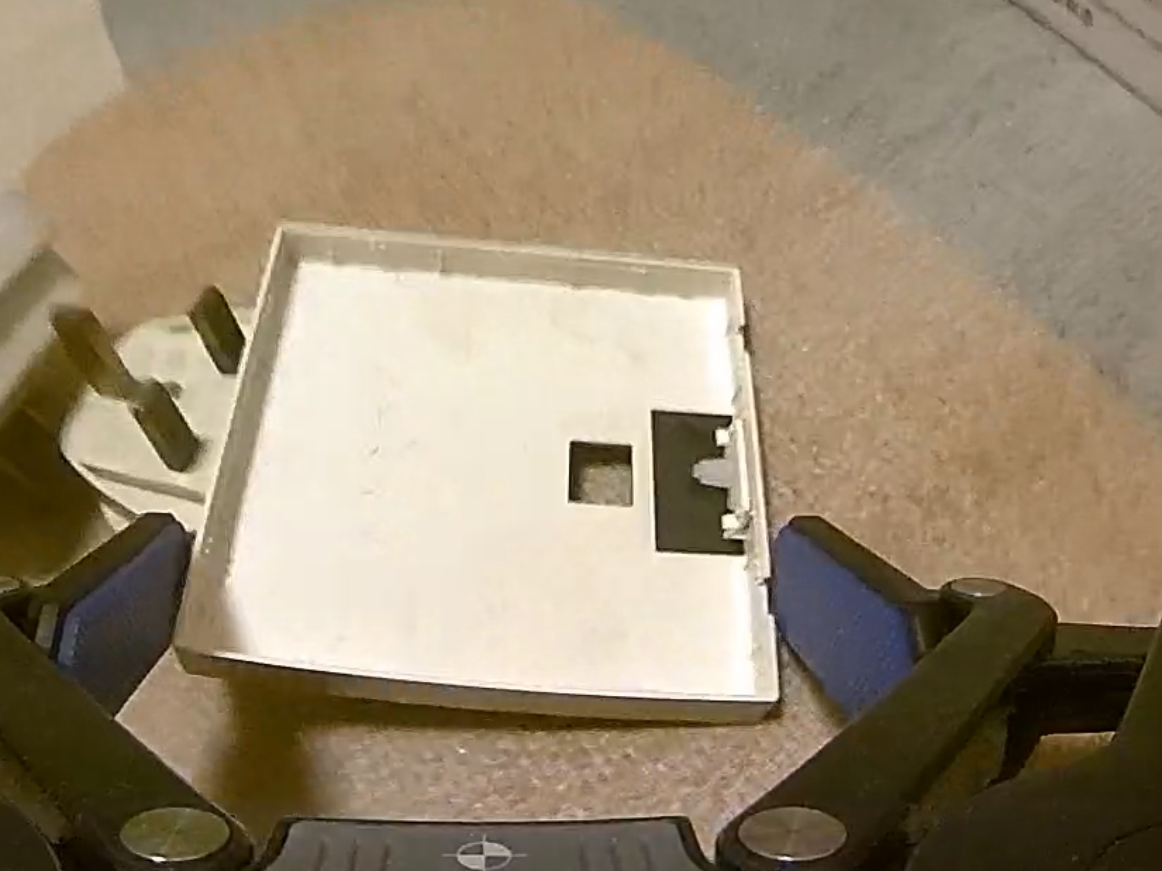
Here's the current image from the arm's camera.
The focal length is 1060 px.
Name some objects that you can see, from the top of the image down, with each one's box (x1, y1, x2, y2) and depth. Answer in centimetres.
- white plastic object: [175, 224, 777, 720], 16.6 cm
- white plastic object: [62, 316, 238, 531], 18.0 cm

